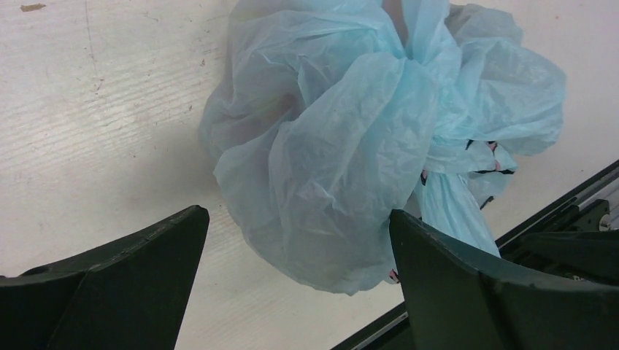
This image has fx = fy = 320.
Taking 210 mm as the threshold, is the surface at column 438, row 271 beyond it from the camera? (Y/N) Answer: N
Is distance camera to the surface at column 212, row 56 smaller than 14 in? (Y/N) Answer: Y
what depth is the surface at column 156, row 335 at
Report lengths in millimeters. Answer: 102
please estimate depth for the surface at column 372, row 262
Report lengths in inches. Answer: 5.8
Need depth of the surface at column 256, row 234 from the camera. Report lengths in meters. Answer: 0.166
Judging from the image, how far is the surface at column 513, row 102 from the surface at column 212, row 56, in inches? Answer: 7.7
